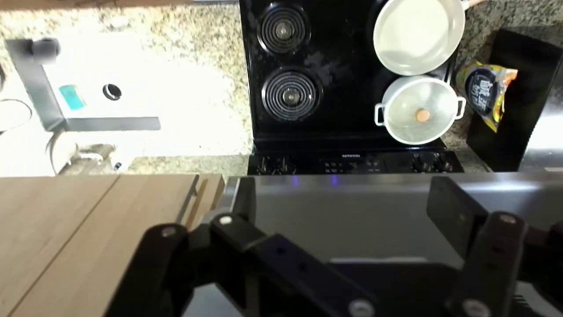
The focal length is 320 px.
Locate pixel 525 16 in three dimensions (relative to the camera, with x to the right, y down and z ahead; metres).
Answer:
(0.855, -0.507, 1.142)

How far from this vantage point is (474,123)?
1303mm

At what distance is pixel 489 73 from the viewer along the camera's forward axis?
1051mm

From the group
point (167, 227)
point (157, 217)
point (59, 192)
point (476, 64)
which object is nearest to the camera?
point (167, 227)

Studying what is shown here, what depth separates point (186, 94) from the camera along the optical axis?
1.264 m

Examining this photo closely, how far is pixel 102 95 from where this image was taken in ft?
4.193

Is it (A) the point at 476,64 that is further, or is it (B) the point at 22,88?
(B) the point at 22,88

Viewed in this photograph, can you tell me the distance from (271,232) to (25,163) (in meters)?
1.285

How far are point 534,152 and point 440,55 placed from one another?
430mm

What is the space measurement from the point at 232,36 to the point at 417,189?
2.949 feet

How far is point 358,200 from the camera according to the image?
48.9cm

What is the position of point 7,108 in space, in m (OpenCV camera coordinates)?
(-1.109, -0.206, 1.296)

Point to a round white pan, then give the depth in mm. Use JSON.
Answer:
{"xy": [415, 37], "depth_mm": 1113}

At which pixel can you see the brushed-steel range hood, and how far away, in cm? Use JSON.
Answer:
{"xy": [343, 215], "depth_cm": 49.3}

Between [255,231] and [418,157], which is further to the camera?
[418,157]

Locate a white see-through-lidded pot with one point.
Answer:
(409, 110)

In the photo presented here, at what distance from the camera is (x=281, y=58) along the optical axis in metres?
1.148

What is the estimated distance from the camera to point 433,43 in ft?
3.679

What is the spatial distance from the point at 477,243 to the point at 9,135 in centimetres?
177.3

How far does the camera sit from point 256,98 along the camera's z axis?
1.222 metres
